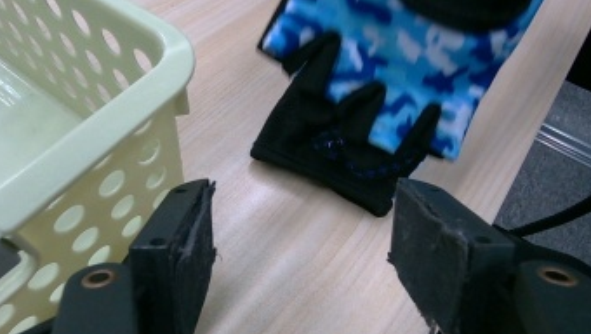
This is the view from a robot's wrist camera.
depth offset the point at (504,187) relative to the basket wall near (80,101) (cm): 2.8
depth offset the point at (513,171) relative to the point at (11,140) (cm): 3.1
farther one between the point at (145,249) and the point at (341,124): point at (341,124)
